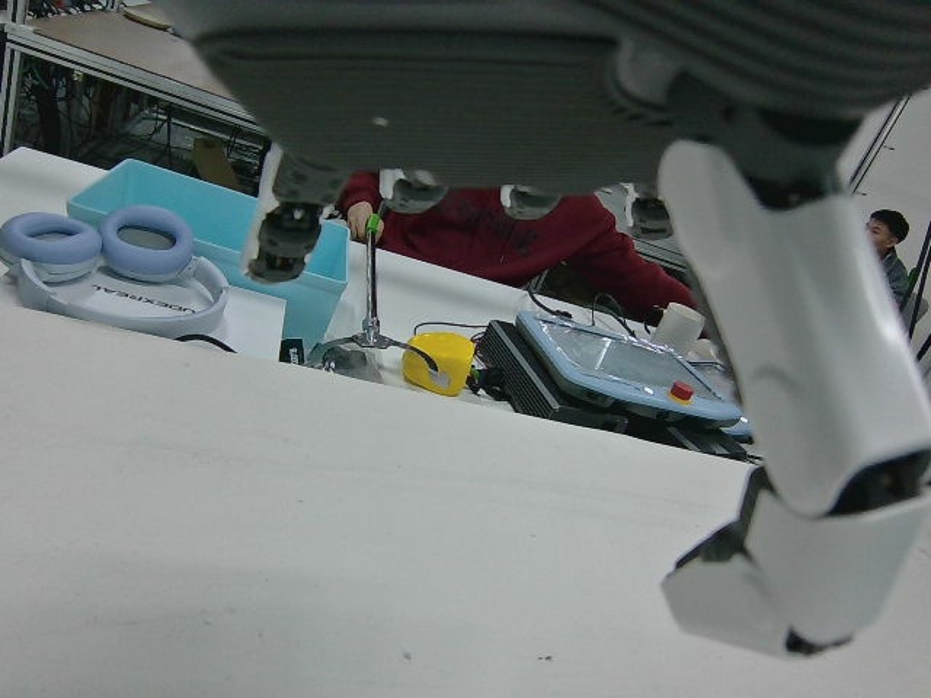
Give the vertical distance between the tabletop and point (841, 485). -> 27.2 cm
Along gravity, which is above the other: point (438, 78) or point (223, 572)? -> point (438, 78)
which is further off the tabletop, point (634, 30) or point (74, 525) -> point (634, 30)
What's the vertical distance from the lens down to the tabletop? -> 32.3 cm
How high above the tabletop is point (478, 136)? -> 30.5 cm
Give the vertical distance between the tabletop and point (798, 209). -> 31.8 cm
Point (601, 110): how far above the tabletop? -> 32.1 cm
